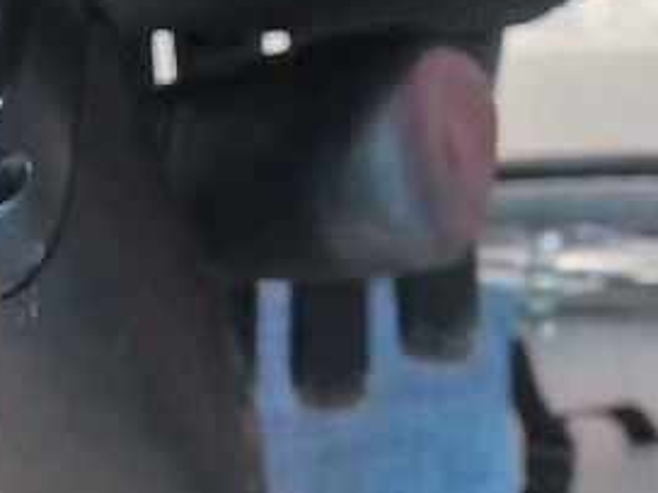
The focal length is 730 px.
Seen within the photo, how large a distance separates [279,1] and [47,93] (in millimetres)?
31

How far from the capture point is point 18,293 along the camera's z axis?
0.06m

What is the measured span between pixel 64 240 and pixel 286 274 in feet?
0.13

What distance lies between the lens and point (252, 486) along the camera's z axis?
93mm

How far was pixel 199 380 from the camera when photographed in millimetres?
79

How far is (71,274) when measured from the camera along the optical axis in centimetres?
6.3

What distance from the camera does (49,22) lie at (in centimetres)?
6.2

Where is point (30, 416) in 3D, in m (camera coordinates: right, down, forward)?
(-0.029, 0.017, 0.068)

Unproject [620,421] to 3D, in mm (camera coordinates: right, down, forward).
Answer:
(316, 194, 850)

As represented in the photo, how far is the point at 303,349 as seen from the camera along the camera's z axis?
0.457 feet

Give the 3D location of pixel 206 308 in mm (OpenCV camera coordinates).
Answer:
(-14, 7, 82)

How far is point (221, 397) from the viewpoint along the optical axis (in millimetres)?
84

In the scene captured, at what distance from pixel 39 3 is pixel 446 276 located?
93mm

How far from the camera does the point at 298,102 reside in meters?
0.10

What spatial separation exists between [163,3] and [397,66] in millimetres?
31

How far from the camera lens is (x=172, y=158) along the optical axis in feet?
0.31

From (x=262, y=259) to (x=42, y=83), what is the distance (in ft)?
0.14
